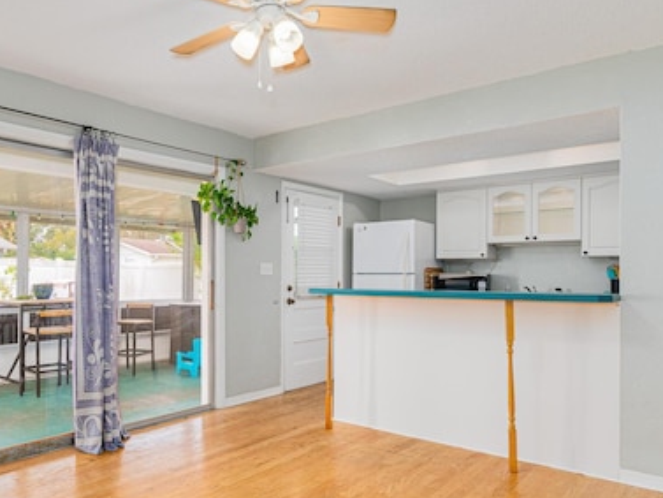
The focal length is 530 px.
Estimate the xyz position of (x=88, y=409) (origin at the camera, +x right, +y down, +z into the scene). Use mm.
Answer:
(-1687, 1112, 3481)

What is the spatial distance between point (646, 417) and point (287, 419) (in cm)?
253

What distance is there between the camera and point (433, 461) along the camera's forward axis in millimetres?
3374

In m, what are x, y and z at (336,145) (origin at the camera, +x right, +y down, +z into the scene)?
(0.03, -0.86, 4.60)

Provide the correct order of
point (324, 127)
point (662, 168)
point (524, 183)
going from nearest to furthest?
1. point (662, 168)
2. point (324, 127)
3. point (524, 183)

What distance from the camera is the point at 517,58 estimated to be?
344 cm

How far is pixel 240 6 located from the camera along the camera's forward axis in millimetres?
2270

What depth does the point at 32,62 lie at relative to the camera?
10.7 ft

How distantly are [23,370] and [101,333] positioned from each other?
0.66m

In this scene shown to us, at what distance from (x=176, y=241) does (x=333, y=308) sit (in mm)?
1463

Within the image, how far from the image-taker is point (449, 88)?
3.93 metres

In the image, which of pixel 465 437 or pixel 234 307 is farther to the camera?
pixel 234 307

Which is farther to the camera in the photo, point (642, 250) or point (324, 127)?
point (324, 127)

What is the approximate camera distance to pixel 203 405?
4.58 meters

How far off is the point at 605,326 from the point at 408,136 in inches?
75.6

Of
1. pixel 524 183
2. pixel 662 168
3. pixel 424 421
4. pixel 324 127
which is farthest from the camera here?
pixel 524 183

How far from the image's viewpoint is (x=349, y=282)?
6400 mm

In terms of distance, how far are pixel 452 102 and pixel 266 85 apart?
1.34 meters

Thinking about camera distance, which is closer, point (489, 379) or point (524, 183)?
point (489, 379)

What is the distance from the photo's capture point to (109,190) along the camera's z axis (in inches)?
148

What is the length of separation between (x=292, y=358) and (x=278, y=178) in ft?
6.09

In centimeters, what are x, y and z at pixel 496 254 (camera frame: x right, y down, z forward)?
(186, 8, 621)

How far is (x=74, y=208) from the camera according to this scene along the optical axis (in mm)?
3714
